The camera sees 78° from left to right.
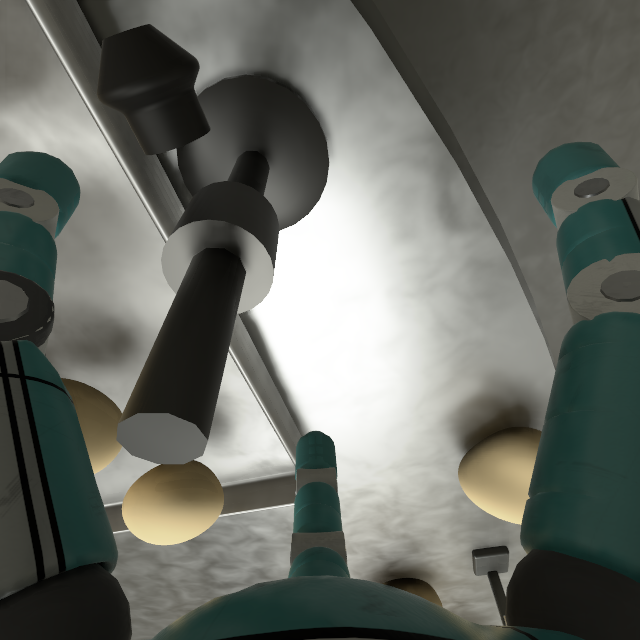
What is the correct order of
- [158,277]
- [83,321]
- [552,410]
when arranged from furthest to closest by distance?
[83,321]
[158,277]
[552,410]

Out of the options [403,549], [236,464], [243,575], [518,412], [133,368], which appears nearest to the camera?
[133,368]

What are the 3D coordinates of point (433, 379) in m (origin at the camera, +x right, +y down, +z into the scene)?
(0.117, 0.062, 0.410)

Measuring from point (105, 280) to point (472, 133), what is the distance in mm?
1038

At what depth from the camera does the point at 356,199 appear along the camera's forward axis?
0.287m

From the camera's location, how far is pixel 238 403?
0.418m

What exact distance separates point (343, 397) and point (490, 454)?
0.567 feet

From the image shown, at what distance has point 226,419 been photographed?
43.4 centimetres

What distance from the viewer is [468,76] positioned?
3.169 ft

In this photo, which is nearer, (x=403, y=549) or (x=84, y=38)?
(x=84, y=38)

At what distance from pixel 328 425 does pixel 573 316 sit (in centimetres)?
40.3

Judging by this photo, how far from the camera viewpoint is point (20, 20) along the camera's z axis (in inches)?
8.46

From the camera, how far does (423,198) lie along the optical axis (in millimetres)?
288

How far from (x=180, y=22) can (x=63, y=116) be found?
0.305 ft

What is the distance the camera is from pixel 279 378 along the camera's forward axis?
40.3cm

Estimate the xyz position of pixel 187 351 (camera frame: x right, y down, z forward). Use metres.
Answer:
(-0.036, 0.008, 0.107)

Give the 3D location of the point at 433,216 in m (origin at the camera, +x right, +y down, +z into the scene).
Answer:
(0.085, -0.078, 0.297)

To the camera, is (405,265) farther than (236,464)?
No

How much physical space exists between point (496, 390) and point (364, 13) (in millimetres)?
359

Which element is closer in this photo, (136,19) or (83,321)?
(136,19)

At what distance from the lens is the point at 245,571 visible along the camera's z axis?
0.718 meters

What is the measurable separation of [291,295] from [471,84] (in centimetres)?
93.8

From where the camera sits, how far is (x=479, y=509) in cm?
59.1
